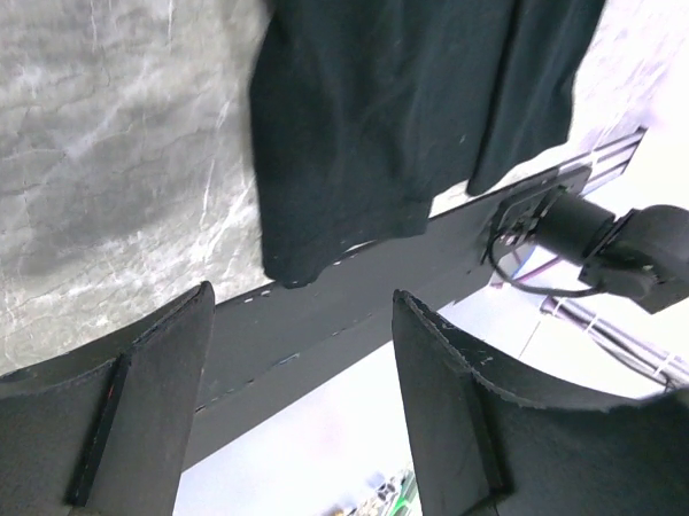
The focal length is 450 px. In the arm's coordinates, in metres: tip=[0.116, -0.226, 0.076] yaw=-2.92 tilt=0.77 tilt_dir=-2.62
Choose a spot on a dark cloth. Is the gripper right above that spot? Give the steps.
Dark cloth: at (409, 80)
Spot straight below the gripper: (198, 211)
Error right in the picture ≈ 0.110 m
Error up in the picture ≈ 0.035 m
Picture right, in the arm's axes = (cos(yaw), sin(yaw)) = (cos(-2.92), sin(-2.92)) = (-0.976, -0.220)
Picture up, in the arm's axes = (-sin(yaw), cos(yaw)) = (0.220, -0.976)
Move = error right × picture right + error up × picture up = 0.110 × (-0.976, -0.220) + 0.035 × (0.220, -0.976) = (-0.100, -0.058) m
New position = tip + move = (0.116, -0.226) + (-0.100, -0.058) = (0.016, -0.284) m
Length of the move = √((-0.100)² + (-0.058)²) = 0.116 m
Lined up (within 0.02 m)? 0.116 ≥ 0.02, so no
